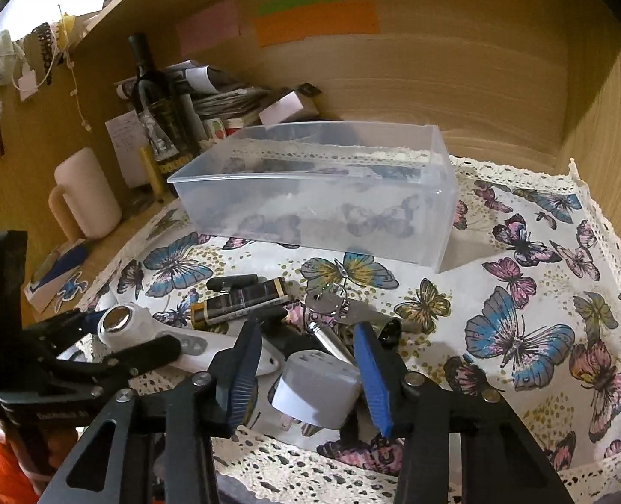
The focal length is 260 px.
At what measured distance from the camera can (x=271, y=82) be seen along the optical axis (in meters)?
0.396

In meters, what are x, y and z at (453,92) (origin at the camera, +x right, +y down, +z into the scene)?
(0.218, -0.247, 0.307)

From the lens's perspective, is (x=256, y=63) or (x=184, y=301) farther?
(x=256, y=63)

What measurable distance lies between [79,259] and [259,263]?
0.329 m

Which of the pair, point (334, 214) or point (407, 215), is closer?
point (407, 215)

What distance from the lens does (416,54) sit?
0.290m

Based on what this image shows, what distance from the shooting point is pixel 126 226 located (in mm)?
358

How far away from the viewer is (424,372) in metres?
0.138

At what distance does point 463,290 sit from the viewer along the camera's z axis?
0.586 feet

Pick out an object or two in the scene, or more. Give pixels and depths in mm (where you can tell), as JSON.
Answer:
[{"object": "white plug adapter", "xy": [317, 388], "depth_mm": 110}, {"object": "clear bin", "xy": [313, 204]}]

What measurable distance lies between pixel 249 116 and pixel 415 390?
40.9 cm

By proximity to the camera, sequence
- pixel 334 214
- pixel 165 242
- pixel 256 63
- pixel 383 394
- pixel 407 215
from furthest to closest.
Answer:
pixel 256 63 > pixel 165 242 > pixel 334 214 > pixel 407 215 > pixel 383 394

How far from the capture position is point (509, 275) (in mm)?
180

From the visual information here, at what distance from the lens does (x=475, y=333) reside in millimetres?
150

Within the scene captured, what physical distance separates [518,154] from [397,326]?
396 mm

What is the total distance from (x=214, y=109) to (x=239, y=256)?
0.833 ft

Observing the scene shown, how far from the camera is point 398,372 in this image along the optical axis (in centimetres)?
7.9

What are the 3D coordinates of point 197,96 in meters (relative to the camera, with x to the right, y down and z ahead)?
(-0.182, -0.258, 0.352)
